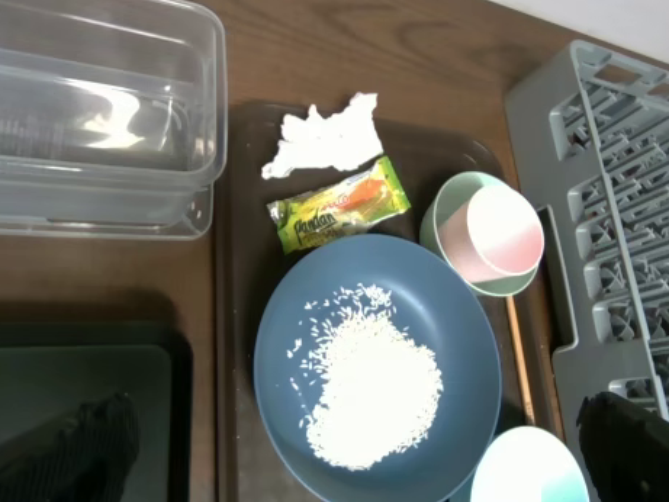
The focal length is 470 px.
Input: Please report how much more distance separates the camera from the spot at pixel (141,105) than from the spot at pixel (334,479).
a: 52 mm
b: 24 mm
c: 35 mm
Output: a
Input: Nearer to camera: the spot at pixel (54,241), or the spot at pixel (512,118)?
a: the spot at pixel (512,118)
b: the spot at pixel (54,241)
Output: b
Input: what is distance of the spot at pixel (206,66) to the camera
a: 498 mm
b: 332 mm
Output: b
